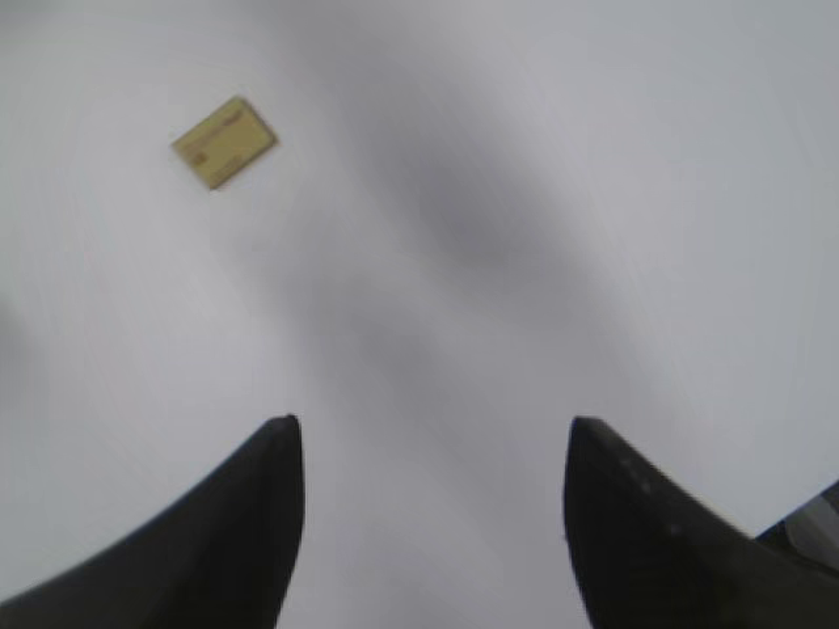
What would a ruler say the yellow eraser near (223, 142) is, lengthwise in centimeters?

3.2cm

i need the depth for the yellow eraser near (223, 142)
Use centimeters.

24.6cm

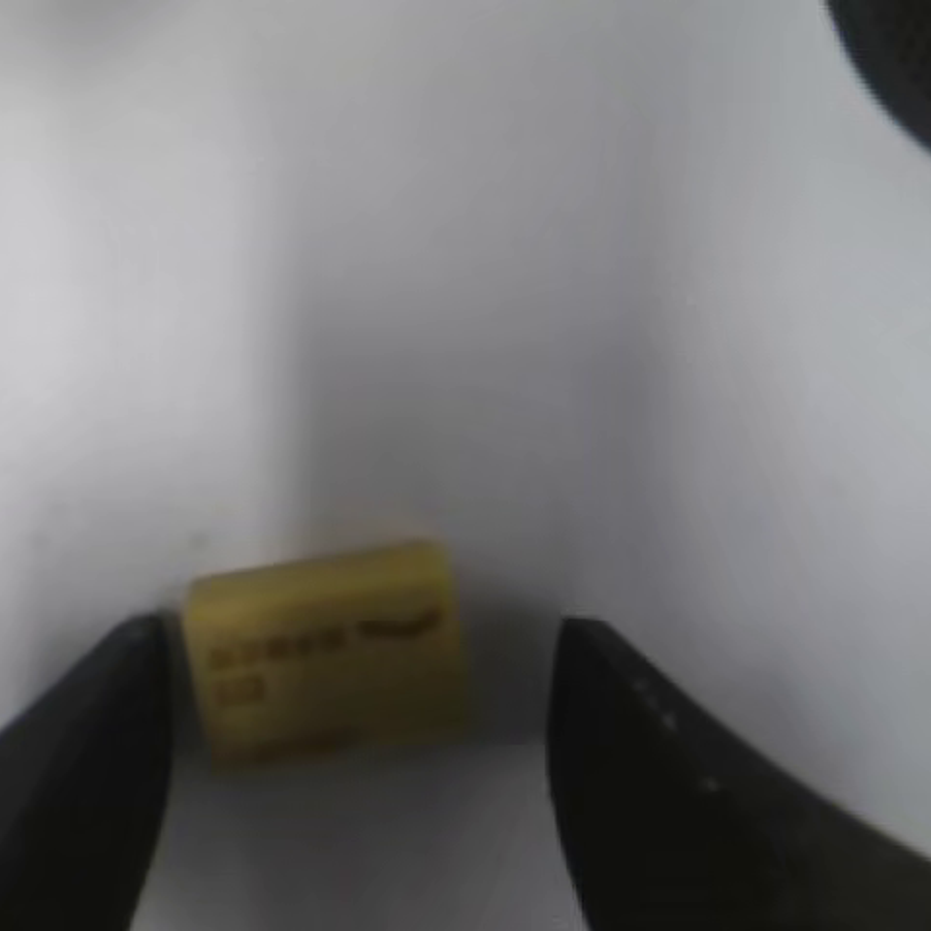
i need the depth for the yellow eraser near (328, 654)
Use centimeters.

11.6cm

